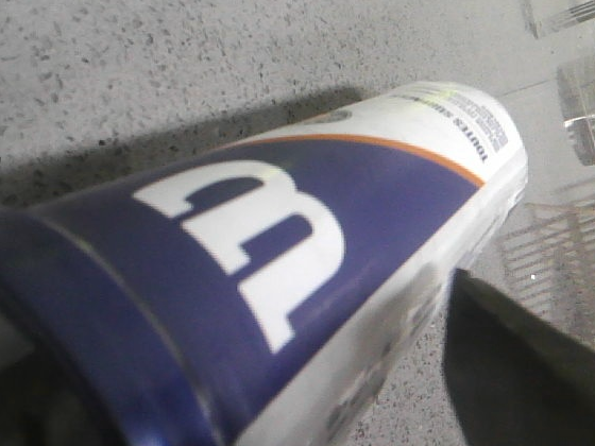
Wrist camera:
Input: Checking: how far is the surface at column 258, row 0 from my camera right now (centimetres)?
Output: About 21.1 cm from the camera.
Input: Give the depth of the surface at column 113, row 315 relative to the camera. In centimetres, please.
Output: 7.4 cm.
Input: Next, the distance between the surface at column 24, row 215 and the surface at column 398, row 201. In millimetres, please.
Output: roughly 84 mm
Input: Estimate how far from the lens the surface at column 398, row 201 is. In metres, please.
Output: The surface at column 398, row 201 sits about 0.130 m away.
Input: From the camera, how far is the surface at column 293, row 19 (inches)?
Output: The surface at column 293, row 19 sits about 9.0 in away.
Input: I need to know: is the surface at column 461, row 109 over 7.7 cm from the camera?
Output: Yes
